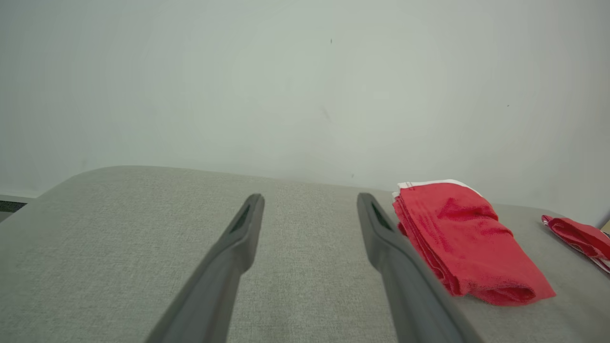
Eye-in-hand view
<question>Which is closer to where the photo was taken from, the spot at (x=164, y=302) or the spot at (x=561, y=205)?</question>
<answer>The spot at (x=164, y=302).</answer>
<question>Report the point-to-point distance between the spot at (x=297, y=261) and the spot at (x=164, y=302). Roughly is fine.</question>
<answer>12 cm.</answer>
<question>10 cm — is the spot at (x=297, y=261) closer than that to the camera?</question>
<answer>No.</answer>
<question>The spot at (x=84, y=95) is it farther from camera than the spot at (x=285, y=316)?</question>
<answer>Yes.</answer>
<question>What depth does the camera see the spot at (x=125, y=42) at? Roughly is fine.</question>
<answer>50 cm.</answer>
